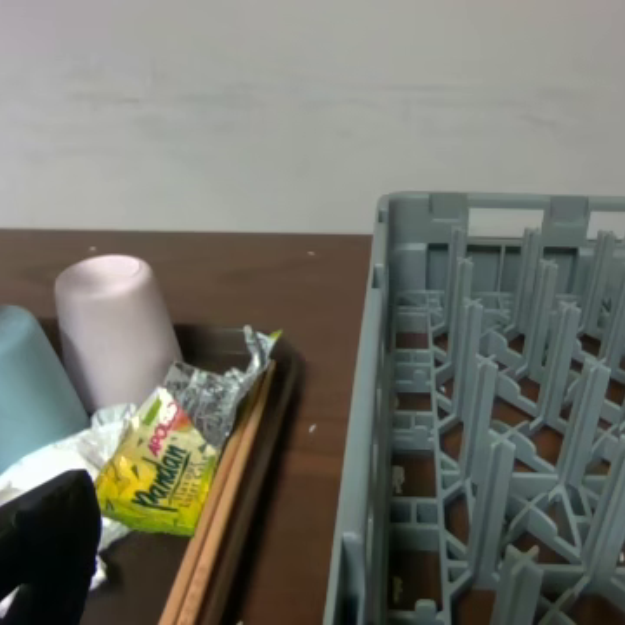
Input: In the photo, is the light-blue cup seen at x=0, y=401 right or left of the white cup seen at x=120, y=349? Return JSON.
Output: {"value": "left"}
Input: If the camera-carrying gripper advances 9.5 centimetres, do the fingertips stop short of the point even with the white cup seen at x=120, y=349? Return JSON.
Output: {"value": true}
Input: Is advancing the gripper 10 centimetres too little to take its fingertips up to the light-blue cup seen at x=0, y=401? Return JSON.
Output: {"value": true}
